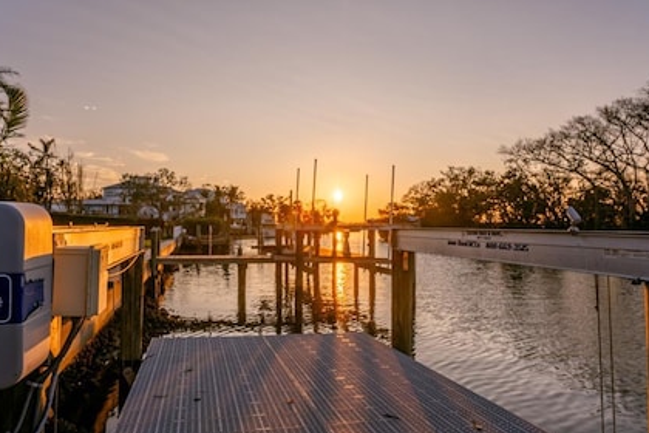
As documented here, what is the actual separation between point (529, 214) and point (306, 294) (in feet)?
96.3

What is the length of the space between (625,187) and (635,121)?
16.4 feet

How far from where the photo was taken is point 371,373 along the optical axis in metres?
6.83

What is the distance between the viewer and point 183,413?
5306mm

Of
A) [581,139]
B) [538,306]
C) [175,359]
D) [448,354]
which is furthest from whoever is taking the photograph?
[581,139]

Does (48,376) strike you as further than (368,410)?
No

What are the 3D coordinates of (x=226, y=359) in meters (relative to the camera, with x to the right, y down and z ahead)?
(-1.41, 2.06, 7.67)

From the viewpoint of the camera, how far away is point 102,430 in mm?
8356

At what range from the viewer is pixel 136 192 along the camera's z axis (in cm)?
7301

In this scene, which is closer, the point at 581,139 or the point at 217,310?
the point at 217,310

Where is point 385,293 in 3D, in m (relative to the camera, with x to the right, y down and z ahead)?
(2.86, 3.57, 24.76)

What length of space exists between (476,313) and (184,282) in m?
18.1

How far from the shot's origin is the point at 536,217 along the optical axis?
4636 centimetres

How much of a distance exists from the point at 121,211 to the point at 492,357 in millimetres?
71505

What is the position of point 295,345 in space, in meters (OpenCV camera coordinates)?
(-0.45, 2.05, 8.47)

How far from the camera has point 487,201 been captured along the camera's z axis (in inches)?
2055

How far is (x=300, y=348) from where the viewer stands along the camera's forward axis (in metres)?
8.26

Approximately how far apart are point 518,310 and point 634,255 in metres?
14.5

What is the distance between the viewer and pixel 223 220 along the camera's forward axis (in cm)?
7522

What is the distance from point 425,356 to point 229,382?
6.56 m

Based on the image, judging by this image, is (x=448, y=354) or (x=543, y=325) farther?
(x=543, y=325)

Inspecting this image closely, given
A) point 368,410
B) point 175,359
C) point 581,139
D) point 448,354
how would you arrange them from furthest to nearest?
1. point 581,139
2. point 448,354
3. point 175,359
4. point 368,410

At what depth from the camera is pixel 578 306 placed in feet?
58.2
